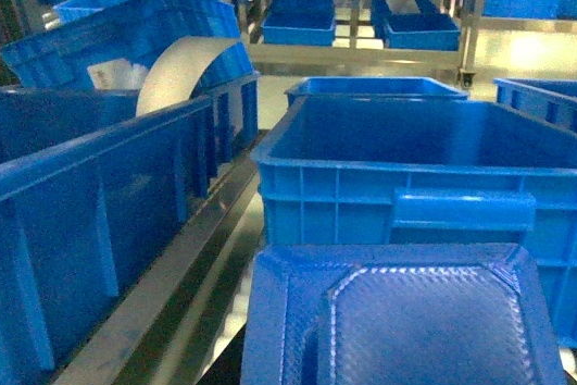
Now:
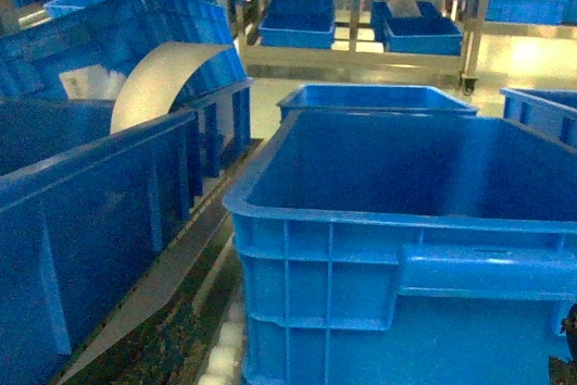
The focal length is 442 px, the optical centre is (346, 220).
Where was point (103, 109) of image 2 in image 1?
[128, 97]
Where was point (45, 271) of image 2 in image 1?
[99, 223]
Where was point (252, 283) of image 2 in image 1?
[274, 223]
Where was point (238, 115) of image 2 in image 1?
[247, 107]
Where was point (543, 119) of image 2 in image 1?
[531, 104]
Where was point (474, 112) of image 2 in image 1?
[464, 97]
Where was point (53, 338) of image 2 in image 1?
[105, 283]
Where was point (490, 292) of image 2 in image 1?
[465, 224]
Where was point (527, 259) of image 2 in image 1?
[494, 197]
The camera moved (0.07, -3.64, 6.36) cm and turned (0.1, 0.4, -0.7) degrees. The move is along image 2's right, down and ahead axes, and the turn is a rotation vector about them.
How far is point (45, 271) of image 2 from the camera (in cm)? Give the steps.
Same point in image 1: (99, 223)
Lens distortion: small
With the camera's turn undone = (99, 223) rotated by (-0.1, -0.4, 0.7) degrees = (95, 221)
Disparity in x = 95 - 45 = 50 px
Pixels from centre = 95 - 346 = -251 px
Depth = (focal length · move right - pixels from centre · move ahead) / disparity = (442 · 0.07 - (-251) · 6.36) / 50 = (30.94 - (-1596.36)) / 50 = 1627.3 / 50 = 32.5 cm
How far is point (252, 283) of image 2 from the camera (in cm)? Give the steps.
Same point in image 1: (274, 223)
Lens distortion: small
With the camera's turn undone = (274, 223) rotated by (-0.1, -0.4, 0.7) degrees = (271, 223)
Disparity in y = 223 - 283 = -60 px
Pixels from centre = 223 - 220 = 3 px
Depth = (focal length · move down - pixels from centre · move ahead) / disparity = (442 · (-3.64) - 3 · 6.36) / (-60) = (-1608.88 - 19.08) / (-60) = -1627.96 / (-60) = 27.1 cm
